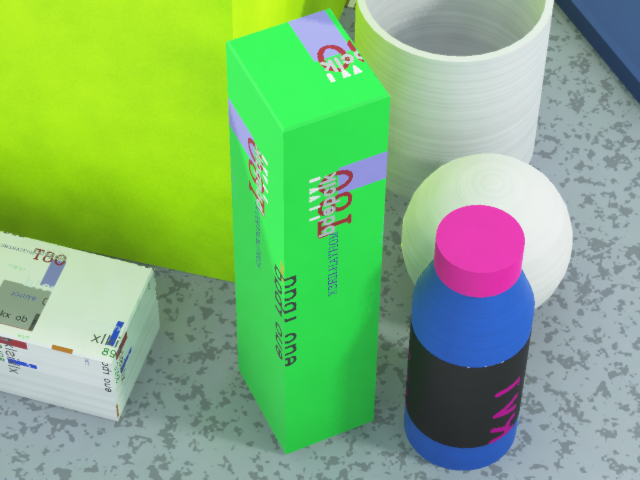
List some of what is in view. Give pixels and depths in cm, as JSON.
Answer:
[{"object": "box", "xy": [307, 224], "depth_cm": 64.4}]

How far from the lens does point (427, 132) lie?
789 millimetres

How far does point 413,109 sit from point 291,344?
0.445 feet

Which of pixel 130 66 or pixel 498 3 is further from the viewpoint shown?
pixel 498 3

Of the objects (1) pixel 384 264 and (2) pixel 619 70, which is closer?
(1) pixel 384 264

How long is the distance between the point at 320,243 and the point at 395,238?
15.7 centimetres

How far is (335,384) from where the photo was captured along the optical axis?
28.37 inches

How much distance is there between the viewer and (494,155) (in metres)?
0.759

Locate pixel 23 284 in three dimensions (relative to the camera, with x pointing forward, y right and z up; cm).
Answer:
(74.4, -11.1, -1.7)

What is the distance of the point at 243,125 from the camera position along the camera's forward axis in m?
0.644

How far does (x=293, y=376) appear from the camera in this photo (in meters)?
0.705

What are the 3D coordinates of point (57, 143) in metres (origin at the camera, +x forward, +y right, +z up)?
(0.756, -0.100, 0.037)

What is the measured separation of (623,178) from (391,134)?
4.11 inches

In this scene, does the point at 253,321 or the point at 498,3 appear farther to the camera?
the point at 498,3

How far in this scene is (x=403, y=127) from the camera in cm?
79.3

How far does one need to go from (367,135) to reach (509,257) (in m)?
0.072

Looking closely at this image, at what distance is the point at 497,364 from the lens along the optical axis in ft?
2.260

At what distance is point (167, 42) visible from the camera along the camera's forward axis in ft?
2.289
